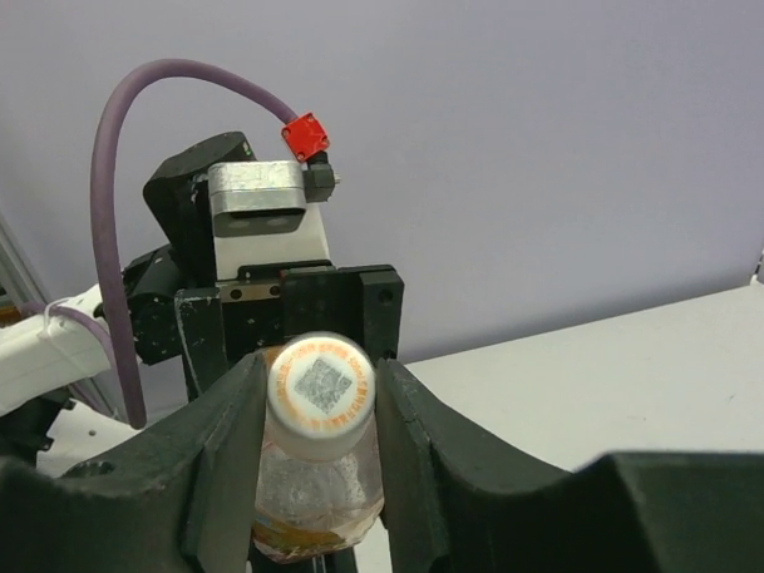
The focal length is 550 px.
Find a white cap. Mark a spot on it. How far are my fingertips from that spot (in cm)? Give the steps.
Where the fingertips would meet: pixel (319, 367), depth: about 14.9 cm
White cap: pixel (321, 375), depth: about 13.9 cm
Forward = object depth - fingertip depth = 13.9 - 14.9 = -1.0 cm
Right of the fingertips: about 0.1 cm
Down from the fingertips: about 0.1 cm
Total distance = sqrt(forward^2 + right^2 + down^2) = sqrt((-1.0)^2 + 0.1^2 + 0.1^2) = 1.0 cm
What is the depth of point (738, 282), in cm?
85.0
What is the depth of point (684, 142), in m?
0.696
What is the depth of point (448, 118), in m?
0.635
